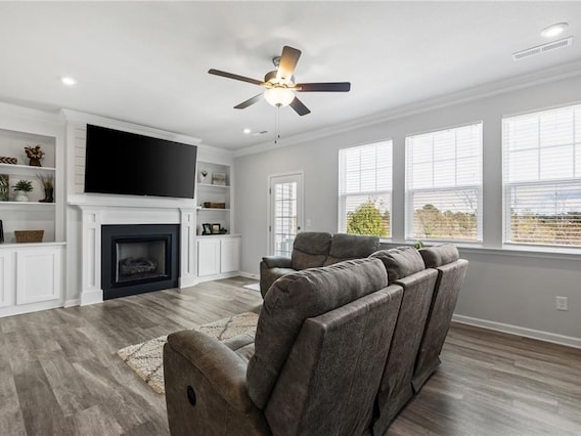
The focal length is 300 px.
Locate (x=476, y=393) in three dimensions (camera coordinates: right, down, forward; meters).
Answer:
(1.33, 1.26, 2.18)

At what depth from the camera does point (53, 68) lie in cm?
303

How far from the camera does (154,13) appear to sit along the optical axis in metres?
2.25

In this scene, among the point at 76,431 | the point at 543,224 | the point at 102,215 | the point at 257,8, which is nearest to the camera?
the point at 76,431

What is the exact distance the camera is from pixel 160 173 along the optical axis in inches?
199

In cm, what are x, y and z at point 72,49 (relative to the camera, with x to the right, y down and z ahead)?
(-193, -149, 269)

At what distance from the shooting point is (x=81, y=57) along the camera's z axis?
2.83m

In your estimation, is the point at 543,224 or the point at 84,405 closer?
the point at 84,405

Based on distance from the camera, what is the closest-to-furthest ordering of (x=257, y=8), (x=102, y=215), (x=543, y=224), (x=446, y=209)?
(x=257, y=8)
(x=543, y=224)
(x=446, y=209)
(x=102, y=215)

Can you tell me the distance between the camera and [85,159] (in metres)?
4.39

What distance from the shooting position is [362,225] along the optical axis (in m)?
4.68

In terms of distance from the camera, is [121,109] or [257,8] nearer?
[257,8]

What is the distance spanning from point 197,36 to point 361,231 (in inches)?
131

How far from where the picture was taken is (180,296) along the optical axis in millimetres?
4835

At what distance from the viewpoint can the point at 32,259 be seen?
399 centimetres

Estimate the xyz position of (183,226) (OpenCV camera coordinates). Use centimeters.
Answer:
(-195, 16, 555)

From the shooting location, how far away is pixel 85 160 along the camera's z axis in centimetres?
439

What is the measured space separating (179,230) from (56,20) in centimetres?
364

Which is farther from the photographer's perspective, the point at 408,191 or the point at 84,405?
the point at 408,191

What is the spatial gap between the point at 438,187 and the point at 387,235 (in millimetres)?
959

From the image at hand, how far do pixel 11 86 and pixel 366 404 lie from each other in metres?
4.71

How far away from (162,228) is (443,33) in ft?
15.6

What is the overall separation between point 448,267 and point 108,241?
15.1ft
